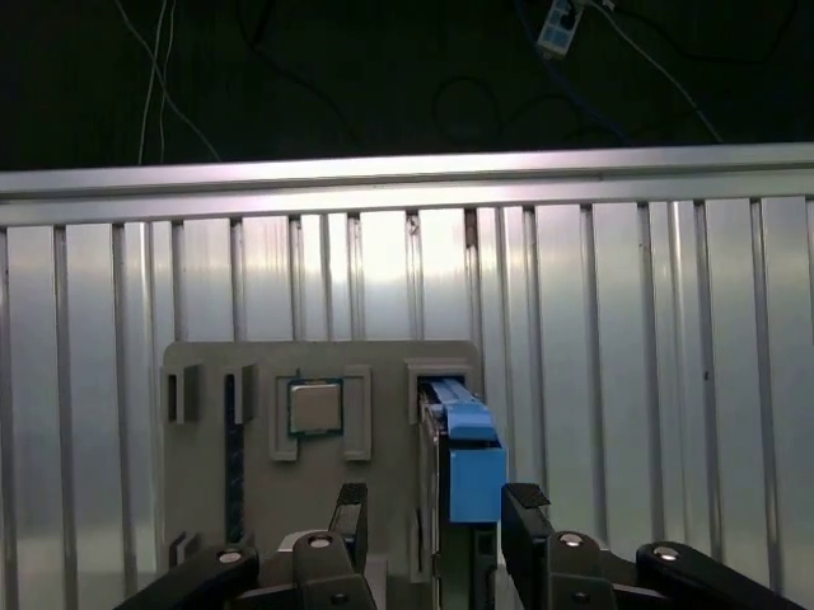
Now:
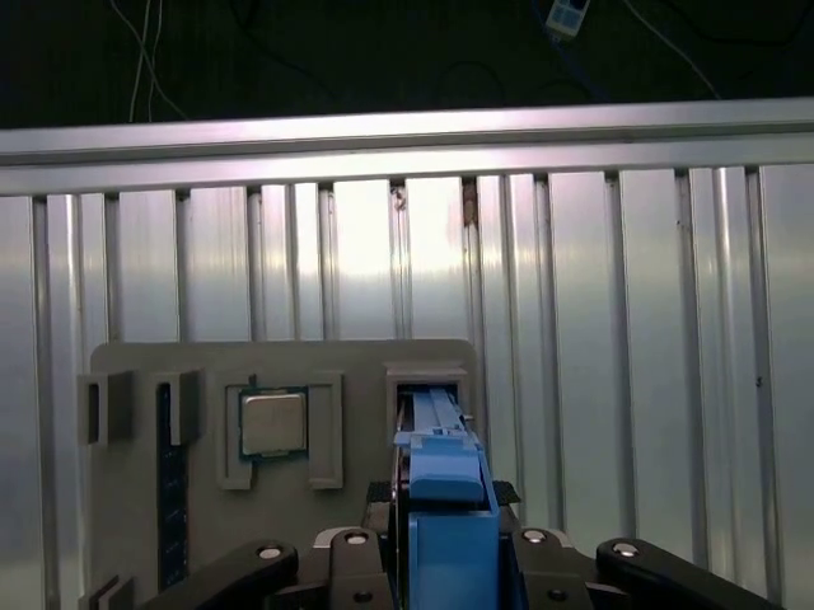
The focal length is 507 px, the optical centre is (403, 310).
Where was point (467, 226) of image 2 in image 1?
[468, 248]
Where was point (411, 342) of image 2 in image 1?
[426, 342]
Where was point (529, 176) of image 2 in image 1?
[519, 207]
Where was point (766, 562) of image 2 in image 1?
[709, 519]
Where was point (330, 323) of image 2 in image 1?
[356, 326]
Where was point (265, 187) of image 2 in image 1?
[303, 216]
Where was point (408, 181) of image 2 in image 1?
[421, 211]
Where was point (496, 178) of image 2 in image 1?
[492, 209]
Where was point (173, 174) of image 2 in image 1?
[228, 205]
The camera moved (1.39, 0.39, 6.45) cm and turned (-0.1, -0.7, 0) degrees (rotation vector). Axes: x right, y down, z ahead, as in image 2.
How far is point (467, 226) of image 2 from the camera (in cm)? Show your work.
Match in image 1: (468, 248)
Lens distortion: small
Corrected for the turn = (468, 248) rotated by (0.1, 0.7, 0) degrees = (474, 247)
Parallax in y = 247 − 226 = 21 px
Pixels from centre = 247 − 310 = -63 px
Depth = (focal length × move down − pixels from centre × move ahead) / parallax = (507 × 0.39 − (-63) × 6.45) / 21 = (197.73 − (-406.35)) / 21 = 604.08 / 21 = 28.8 cm
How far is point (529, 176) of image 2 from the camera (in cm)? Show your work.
Match in image 1: (519, 207)
Lens distortion: small
Corrected for the turn = (519, 207) rotated by (0.1, 0.7, 0) degrees = (526, 206)
Parallax in y = 206 − 176 = 30 px
Pixels from centre = 206 − 310 = -104 px
Depth = (focal length × move down − pixels from centre × move ahead) / parallax = (507 × 0.39 − (-104) × 6.45) / 30 = (197.73 − (-670.8)) / 30 = 868.53 / 30 = 29.0 cm
